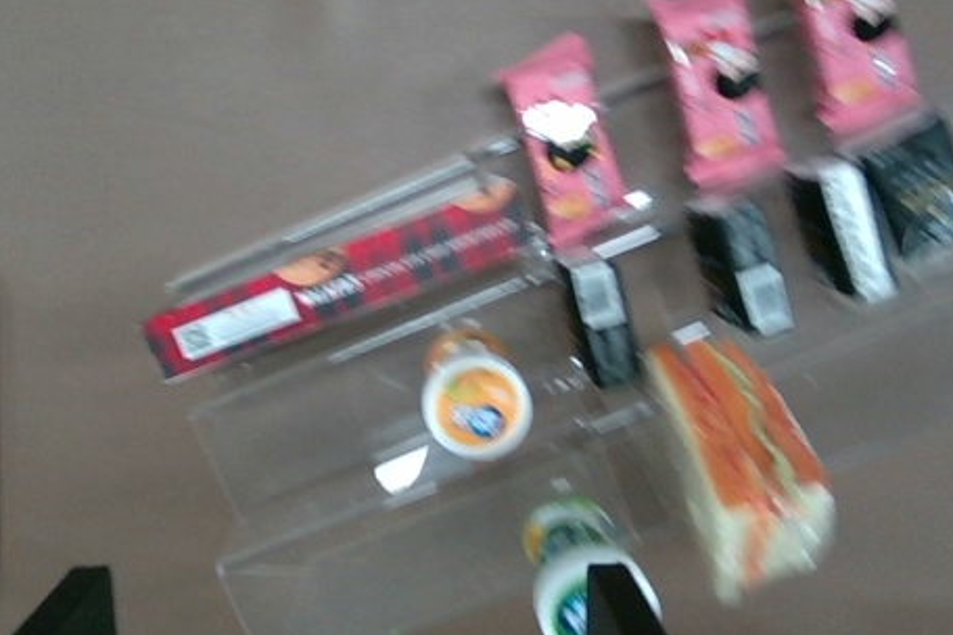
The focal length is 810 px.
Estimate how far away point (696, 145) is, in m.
0.507
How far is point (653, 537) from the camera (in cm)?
61.2
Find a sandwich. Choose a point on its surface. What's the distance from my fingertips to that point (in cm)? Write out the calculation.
Where the fingertips would meet: pixel (357, 572), depth: about 15.5 cm
Sandwich: pixel (755, 477), depth: about 35.4 cm
Forward = object depth - fingertip depth = 35.4 - 15.5 = 19.9 cm
Right of the fingertips: about 16.3 cm
Down from the fingertips: about 2.7 cm
Distance = sqrt(forward^2 + right^2 + down^2) = sqrt(19.9^2 + 16.3^2 + 2.7^2) = 25.9 cm
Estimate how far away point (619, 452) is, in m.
0.599
